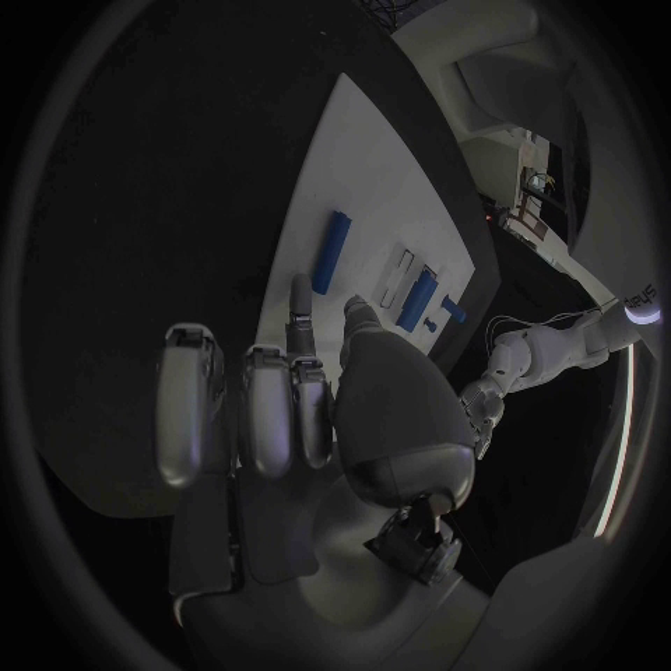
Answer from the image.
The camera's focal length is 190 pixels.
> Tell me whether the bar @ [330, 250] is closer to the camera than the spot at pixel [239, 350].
yes
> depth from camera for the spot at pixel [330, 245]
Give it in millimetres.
129
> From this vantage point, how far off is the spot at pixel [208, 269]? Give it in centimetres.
10.9
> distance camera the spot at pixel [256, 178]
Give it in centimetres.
9.6
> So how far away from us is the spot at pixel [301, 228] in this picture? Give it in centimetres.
12.5
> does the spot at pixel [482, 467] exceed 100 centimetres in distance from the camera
no
